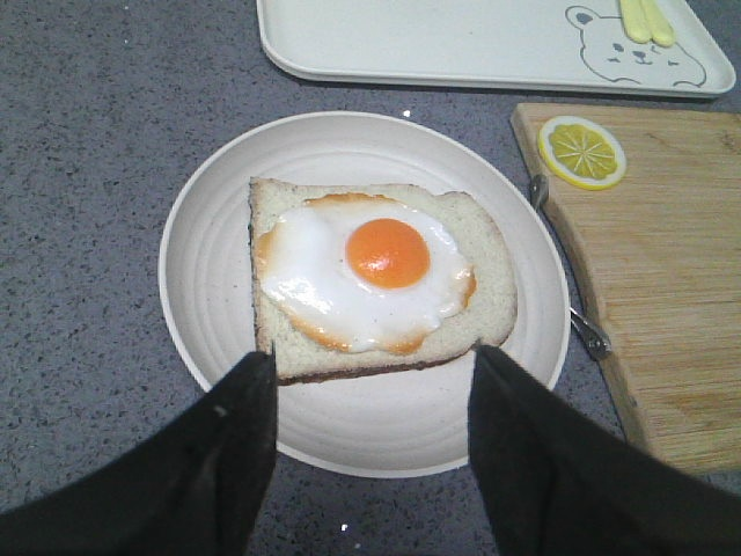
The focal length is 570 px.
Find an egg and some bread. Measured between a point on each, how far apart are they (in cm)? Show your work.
Egg: pixel (364, 271), depth ≈ 27.0 cm
Bread: pixel (484, 321), depth ≈ 28.0 cm
Gap across the image ≈ 6.4 cm
Depth gap = 28.0 − 27.0 = 1.0 cm
Total distance = √(gap across the image² + depth gap²) = √(6.4² + 1.0²) = 6.5 cm
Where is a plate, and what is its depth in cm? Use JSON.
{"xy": [384, 425], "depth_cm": 25.5}
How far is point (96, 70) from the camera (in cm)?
33.8
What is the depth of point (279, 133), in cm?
31.0
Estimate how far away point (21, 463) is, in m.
0.22
